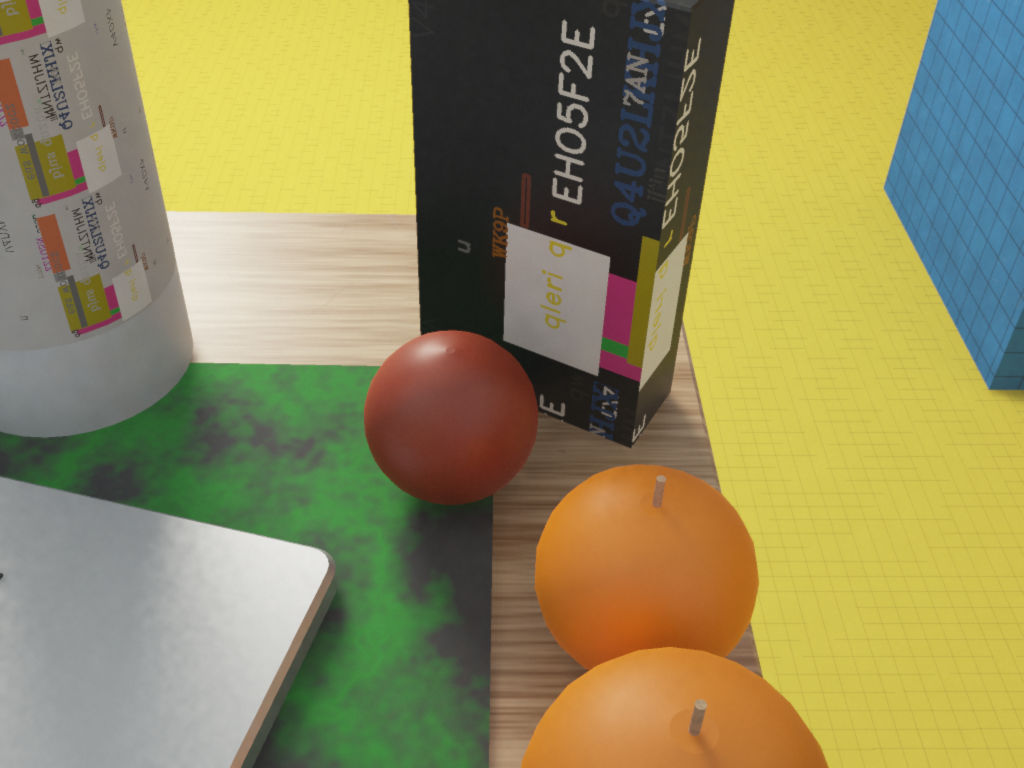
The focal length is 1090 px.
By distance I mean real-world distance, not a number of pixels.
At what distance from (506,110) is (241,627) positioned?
0.174 meters

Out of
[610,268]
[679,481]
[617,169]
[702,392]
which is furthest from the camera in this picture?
[702,392]

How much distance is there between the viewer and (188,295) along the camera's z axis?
0.459 m

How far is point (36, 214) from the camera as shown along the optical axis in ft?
1.096

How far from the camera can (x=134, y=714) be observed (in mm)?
295

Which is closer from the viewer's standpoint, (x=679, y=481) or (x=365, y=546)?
(x=679, y=481)

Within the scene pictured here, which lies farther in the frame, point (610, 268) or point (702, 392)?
point (702, 392)

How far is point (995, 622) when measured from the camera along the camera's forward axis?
1301 millimetres

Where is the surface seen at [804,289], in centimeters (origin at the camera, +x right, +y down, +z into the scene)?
(48.0, -15.5, 179.6)

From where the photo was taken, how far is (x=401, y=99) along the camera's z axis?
7.406ft

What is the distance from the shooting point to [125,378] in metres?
0.388

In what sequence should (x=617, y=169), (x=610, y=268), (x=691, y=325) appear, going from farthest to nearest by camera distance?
(x=691, y=325) > (x=610, y=268) > (x=617, y=169)

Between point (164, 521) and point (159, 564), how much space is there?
0.057 ft

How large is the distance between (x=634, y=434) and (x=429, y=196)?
4.37 inches

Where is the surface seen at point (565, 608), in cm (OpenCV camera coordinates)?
(1.4, 6.1, 29.6)

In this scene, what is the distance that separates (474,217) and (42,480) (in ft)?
0.567

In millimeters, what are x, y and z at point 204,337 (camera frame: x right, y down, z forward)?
(-123, -19, 438)

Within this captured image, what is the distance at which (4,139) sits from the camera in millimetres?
316

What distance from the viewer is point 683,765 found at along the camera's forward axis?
0.229 m

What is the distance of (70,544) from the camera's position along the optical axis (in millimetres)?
338

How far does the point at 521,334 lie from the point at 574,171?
73mm

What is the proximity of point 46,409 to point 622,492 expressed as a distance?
210mm
